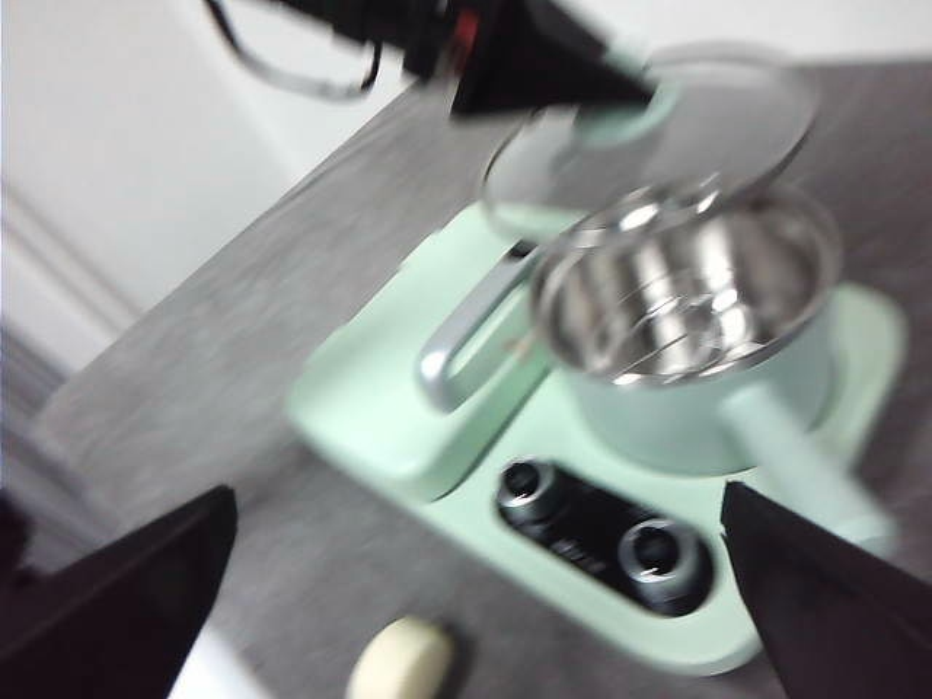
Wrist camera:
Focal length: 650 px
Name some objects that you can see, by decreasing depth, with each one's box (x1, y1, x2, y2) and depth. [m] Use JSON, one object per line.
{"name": "cream colored object", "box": [347, 617, 453, 699], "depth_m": 0.372}
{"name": "mint green toy stove", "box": [287, 207, 906, 674], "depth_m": 0.322}

